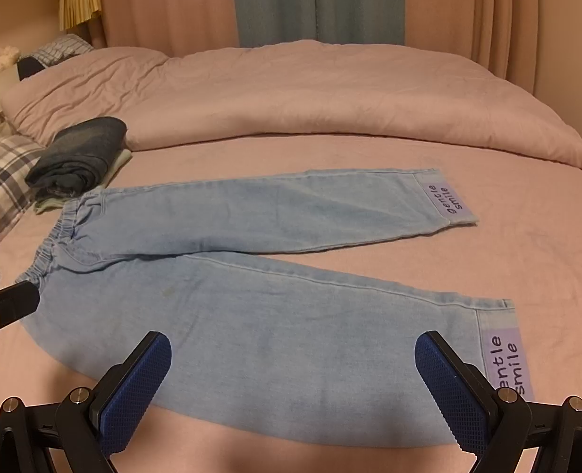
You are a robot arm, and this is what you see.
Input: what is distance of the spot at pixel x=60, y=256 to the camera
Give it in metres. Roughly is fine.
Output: about 0.34 m
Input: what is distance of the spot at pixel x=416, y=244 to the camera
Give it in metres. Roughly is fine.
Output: about 0.32 m
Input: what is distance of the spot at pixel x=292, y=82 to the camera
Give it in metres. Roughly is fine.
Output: about 0.65 m
